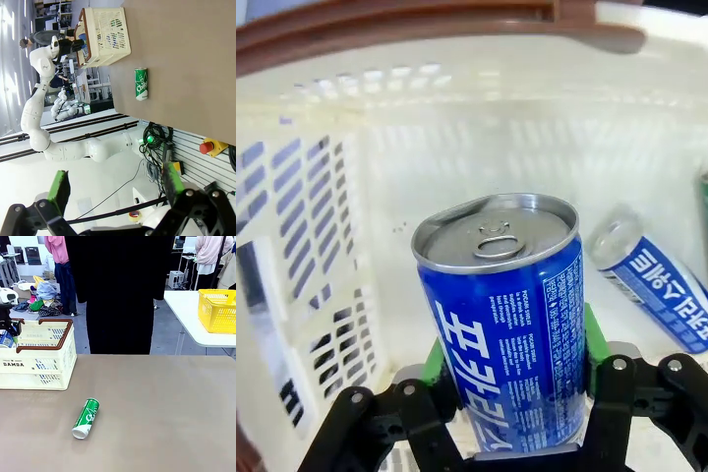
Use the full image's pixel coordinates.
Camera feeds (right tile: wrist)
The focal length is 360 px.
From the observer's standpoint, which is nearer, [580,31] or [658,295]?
[580,31]

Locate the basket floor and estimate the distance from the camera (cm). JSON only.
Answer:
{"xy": [510, 168], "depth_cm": 27.0}

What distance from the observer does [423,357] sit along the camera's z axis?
321mm

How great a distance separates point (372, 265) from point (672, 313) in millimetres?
245

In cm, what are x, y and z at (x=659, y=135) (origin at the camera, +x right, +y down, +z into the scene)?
(14.9, -8.2, 25.1)

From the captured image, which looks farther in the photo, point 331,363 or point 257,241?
point 331,363

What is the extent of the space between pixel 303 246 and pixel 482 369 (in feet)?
0.453

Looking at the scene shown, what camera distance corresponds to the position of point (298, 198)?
18.8 centimetres

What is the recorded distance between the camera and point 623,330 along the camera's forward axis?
0.298 m

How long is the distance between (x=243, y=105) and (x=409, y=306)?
0.221m

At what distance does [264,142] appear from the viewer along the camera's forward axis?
15.1cm

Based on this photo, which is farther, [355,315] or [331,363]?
[355,315]

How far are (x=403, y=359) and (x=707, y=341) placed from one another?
0.274 metres

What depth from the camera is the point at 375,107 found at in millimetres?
263

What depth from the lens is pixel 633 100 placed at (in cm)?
24.6

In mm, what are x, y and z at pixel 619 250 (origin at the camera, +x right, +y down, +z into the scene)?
(108, 10, 246)

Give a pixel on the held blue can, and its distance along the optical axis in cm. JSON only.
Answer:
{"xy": [510, 325], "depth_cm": 9.7}

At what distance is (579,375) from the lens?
11.3 cm

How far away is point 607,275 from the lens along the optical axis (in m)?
0.245
